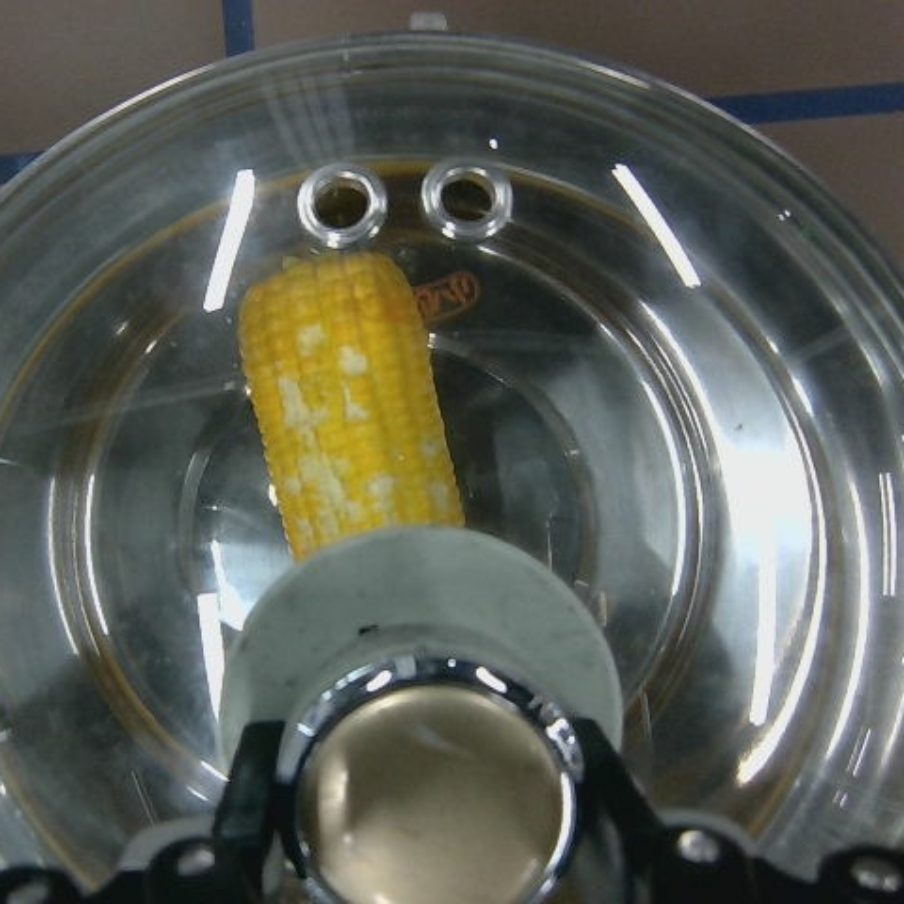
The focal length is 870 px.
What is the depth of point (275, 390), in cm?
22.5
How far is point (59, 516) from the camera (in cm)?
24.1
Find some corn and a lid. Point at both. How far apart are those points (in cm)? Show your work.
Corn: pixel (332, 334), depth ≈ 21.7 cm
Lid: pixel (692, 385), depth ≈ 22.9 cm
Offset across the image ≈ 9.5 cm
Depth offset = 22.9 − 21.7 = 1.2 cm
Distance = √(offset across the image² + depth offset²) = √(9.5² + 1.2²) = 9.6 cm
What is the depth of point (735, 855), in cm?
10.9
